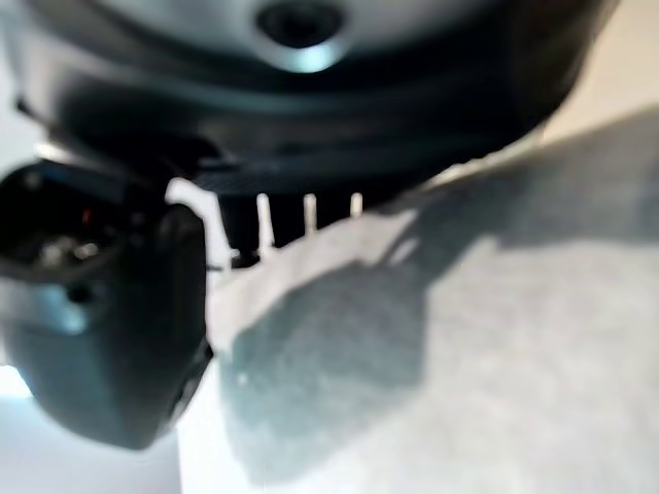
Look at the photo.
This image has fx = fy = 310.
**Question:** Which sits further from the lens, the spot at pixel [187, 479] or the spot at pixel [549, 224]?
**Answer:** The spot at pixel [187, 479]

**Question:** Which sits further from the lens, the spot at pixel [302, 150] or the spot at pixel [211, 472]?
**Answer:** The spot at pixel [211, 472]

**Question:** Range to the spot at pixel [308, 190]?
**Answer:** 7.4 cm

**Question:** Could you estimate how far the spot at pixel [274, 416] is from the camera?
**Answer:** 7.2 cm

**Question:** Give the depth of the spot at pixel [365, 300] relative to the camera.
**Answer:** 7.0 cm

